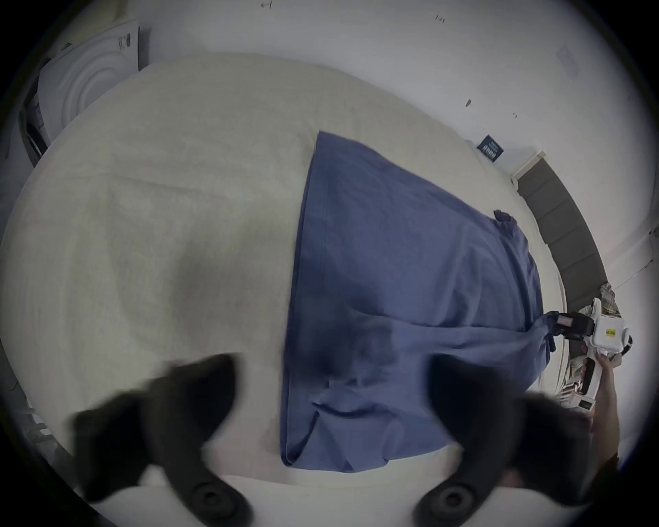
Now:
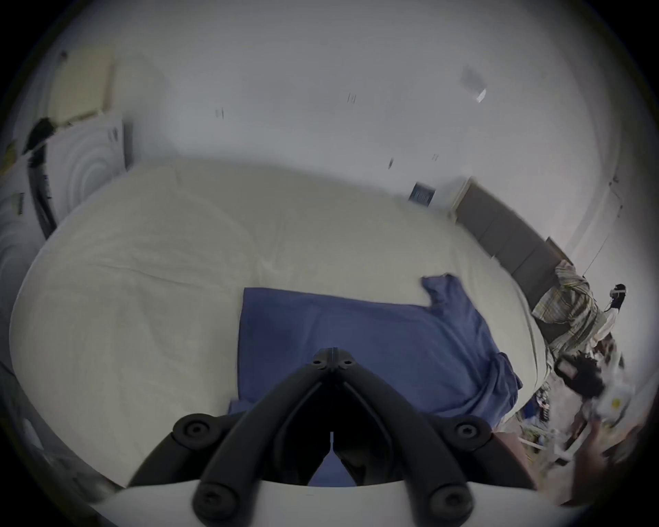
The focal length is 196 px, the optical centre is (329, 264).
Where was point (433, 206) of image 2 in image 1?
[497, 165]
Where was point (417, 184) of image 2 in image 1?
[489, 136]
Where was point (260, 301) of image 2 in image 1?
[333, 217]
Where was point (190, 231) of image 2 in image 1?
[217, 107]
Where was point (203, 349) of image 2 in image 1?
[209, 306]
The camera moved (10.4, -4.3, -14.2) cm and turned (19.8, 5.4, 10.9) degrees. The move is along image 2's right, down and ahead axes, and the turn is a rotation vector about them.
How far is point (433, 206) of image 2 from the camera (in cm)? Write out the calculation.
Same point in image 1: (497, 165)
Lens distortion: too large to triangulate
Estimated depth ≈ 121.6 cm
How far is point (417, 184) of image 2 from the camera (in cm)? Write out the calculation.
Same point in image 1: (489, 136)
Lens distortion: too large to triangulate
Estimated depth ≈ 110.1 cm
